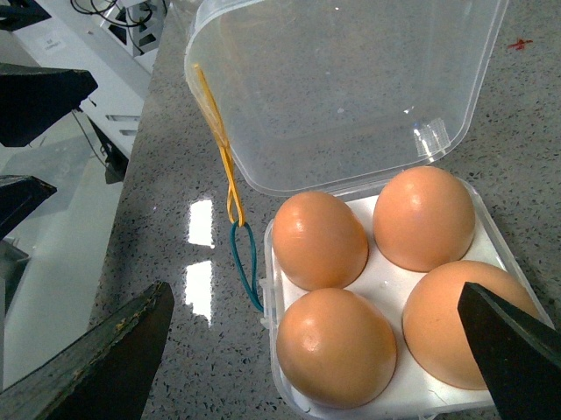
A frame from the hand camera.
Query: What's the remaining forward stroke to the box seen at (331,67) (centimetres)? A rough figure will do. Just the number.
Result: 7
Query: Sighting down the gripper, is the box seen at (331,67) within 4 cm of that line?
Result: no
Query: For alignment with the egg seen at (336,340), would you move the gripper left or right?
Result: right
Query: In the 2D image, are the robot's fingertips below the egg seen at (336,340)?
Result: no
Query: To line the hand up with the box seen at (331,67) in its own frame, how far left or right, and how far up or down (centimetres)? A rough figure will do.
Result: right by 1; up by 5
